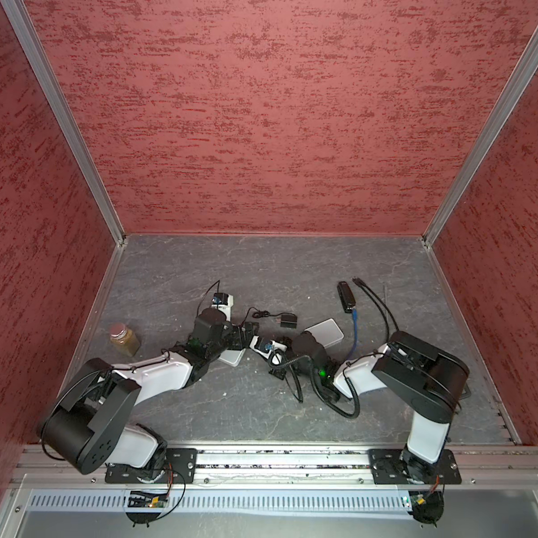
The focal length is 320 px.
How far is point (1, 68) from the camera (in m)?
0.71
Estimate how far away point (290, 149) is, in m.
0.99
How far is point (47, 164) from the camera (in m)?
0.86
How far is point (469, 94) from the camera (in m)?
0.88
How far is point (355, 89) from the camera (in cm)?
85.8
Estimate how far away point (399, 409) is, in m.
0.84
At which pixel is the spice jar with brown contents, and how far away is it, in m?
(127, 339), 0.870 m
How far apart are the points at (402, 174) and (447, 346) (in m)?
0.56
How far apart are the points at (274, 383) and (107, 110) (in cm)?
88.5
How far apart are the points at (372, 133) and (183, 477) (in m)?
1.03
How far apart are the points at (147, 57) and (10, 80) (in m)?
0.31
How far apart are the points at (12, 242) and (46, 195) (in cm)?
17.5
